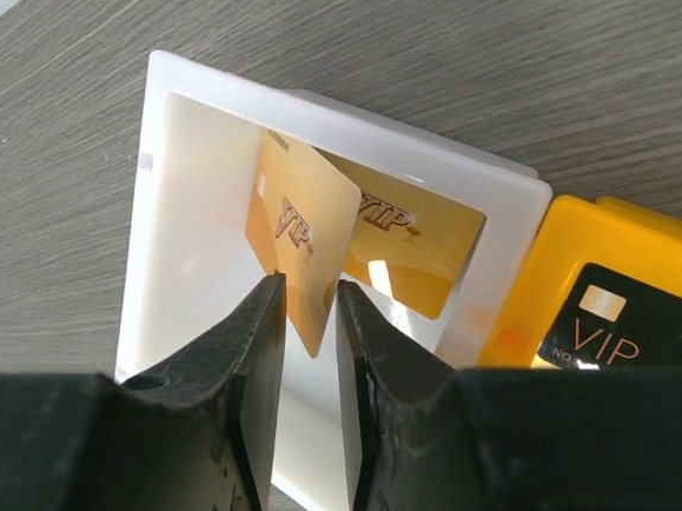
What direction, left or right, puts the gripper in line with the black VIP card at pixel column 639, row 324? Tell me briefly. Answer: Right, as far as I can tell.
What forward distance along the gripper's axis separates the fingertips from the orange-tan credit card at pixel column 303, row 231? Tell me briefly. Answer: About 0.7 inches, forward only.
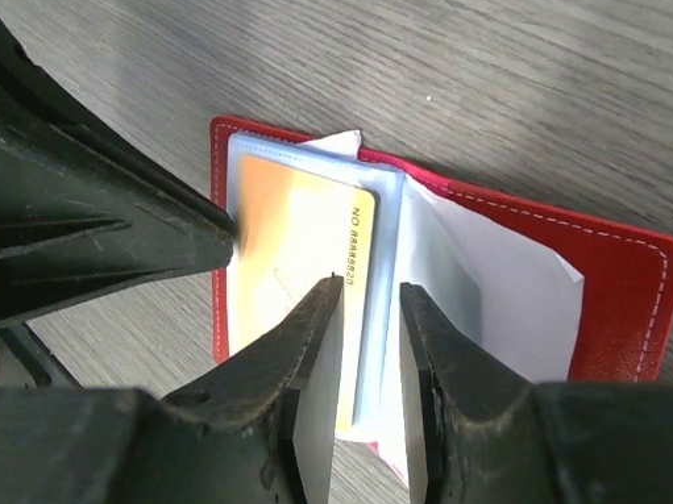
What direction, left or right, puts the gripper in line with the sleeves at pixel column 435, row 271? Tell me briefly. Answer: Right, as far as I can tell.
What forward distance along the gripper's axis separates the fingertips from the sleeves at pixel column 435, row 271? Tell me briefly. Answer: About 0.3 inches, forward only.
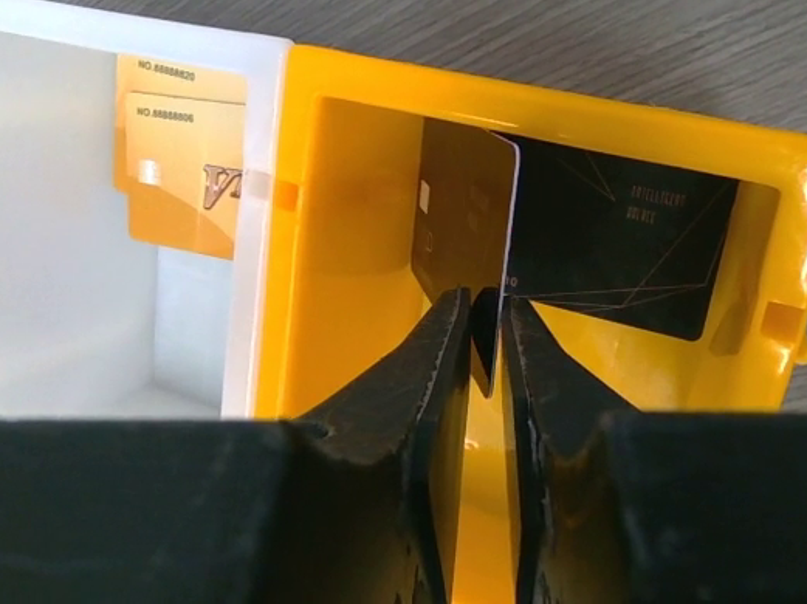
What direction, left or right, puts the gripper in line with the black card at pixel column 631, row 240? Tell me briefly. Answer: Right, as far as I can tell.
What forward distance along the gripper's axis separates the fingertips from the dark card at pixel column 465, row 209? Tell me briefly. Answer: About 1.1 inches, forward only.
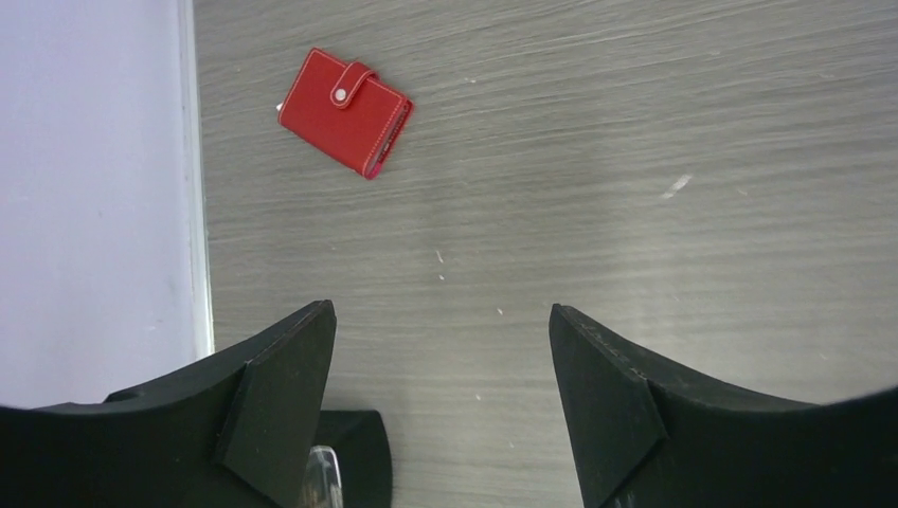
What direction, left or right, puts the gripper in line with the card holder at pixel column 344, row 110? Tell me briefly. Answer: Left, as far as I can tell.
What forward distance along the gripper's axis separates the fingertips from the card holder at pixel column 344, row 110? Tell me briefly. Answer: About 10.3 inches, forward only.
